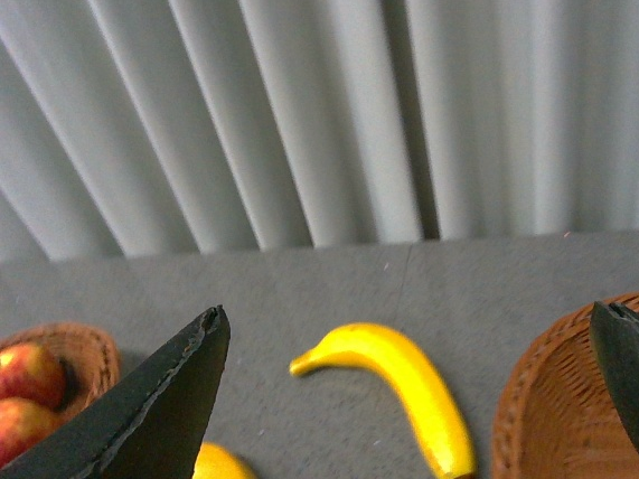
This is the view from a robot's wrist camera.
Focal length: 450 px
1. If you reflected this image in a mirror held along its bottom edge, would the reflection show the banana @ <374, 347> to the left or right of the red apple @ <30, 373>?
right
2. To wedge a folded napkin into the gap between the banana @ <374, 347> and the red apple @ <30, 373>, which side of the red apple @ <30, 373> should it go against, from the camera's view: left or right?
right
